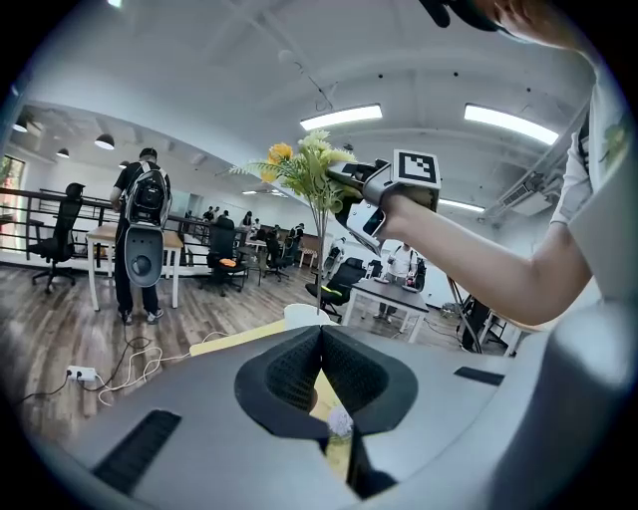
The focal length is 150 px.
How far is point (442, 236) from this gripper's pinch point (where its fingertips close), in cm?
16.2

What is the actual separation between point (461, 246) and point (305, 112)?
3956 mm

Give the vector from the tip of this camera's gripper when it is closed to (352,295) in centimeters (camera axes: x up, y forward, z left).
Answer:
(-45.2, 157.3, -35.5)

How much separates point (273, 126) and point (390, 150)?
2.865m

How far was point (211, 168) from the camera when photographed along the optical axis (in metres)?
4.614

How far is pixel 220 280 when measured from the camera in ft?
7.791

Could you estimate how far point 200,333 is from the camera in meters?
1.201

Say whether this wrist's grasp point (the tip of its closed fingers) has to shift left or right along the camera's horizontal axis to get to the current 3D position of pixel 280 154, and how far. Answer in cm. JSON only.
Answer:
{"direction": "left", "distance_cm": 7.2}

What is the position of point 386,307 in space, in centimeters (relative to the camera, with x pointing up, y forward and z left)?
(-120.2, 299.9, -140.7)

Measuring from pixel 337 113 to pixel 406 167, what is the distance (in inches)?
92.84

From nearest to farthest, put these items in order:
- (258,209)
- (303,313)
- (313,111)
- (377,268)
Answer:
(303,313) → (313,111) → (377,268) → (258,209)

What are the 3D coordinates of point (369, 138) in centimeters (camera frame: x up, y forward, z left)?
(254.8, 286.7, -109.3)

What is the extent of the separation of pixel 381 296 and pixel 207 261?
2565mm

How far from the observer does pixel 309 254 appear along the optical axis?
6838 millimetres

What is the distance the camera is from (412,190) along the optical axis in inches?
6.78

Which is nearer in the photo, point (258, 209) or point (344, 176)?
point (344, 176)

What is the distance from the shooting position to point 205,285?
7.204ft

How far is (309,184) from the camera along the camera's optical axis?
239mm

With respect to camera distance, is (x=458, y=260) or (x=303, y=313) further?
(x=303, y=313)

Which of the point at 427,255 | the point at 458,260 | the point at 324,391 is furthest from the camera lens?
the point at 324,391

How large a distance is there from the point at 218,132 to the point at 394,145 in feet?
12.026

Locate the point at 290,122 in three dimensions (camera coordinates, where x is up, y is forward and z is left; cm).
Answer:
(313.7, 295.8, 73.0)

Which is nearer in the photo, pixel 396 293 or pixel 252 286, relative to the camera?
pixel 396 293

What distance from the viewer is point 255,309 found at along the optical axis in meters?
2.055

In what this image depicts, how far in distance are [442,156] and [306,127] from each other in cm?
303.4

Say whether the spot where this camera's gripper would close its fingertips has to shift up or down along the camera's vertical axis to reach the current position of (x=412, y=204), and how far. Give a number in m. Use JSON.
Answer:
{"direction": "up", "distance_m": 0.114}

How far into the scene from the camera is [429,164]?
162 millimetres
